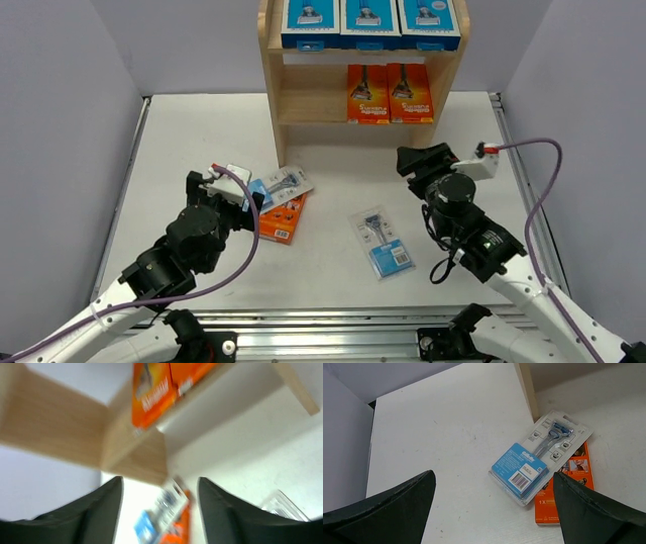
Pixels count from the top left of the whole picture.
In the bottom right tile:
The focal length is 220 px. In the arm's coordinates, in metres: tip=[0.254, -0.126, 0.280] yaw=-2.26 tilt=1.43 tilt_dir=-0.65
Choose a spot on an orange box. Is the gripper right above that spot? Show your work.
Orange box: at (547, 510)
Spot straight below the gripper: (541, 538)
Offset right in the image ≈ 0.016 m
Offset up in the image ≈ 0.040 m
Image right, in the arm's axes = (cos(yaw), sin(yaw)) = (cos(-2.26), sin(-2.26)) = (-0.636, -0.772)
Image up, in the arm's axes = (-sin(yaw), cos(yaw)) = (0.772, -0.636)
Move = offset right × image right + offset up × image up = 0.016 × (-0.636, -0.772) + 0.040 × (0.772, -0.636) = (0.021, -0.038) m
New position = tip + move = (0.254, -0.126) + (0.021, -0.038) = (0.275, -0.164) m
Length of the move = √(0.021² + (-0.038)²) = 0.043 m
Lined up (within 0.02 m)? 0.043 ≥ 0.02, so no
